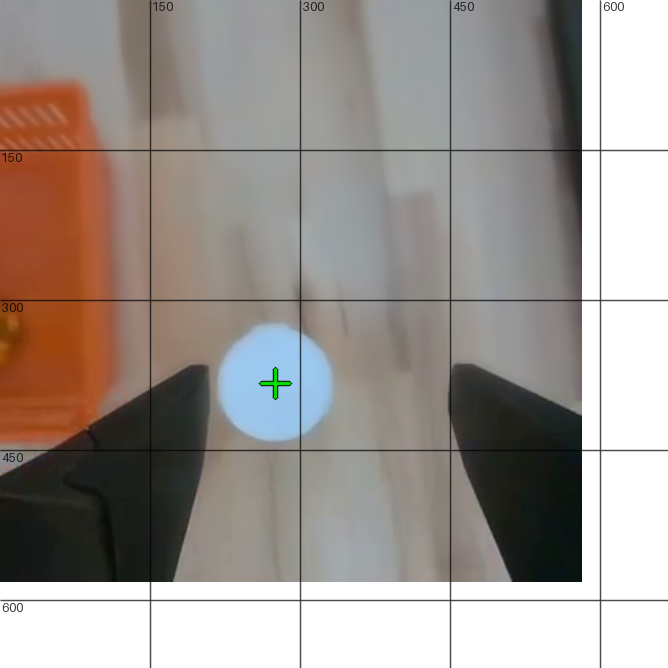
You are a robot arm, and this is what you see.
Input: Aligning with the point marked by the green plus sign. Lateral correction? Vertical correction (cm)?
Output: Just 1.2 centimeters to the left and 4.9 centimeters down.
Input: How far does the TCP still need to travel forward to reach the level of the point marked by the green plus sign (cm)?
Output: Close to 8.4 centimeters.
